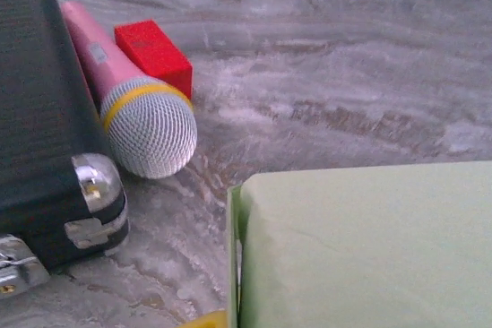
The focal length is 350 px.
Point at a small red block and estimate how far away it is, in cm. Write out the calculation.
Location: (142, 40)
Edges: (126, 24), (191, 89)
Size in the image = √((191 − 126)² + (89 − 24)²) = 92 px
Physical size ≈ 6.5 cm
Depth = focal length × physical size ÷ size in the image = 350 × 6.5 ÷ 92 = 24.7 cm
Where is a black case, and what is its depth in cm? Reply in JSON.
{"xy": [19, 110], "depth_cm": 14.0}
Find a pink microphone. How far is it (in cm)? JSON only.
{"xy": [146, 115], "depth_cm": 17.3}
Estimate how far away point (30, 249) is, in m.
0.134
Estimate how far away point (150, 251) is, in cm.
18.4
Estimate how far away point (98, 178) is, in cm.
13.0
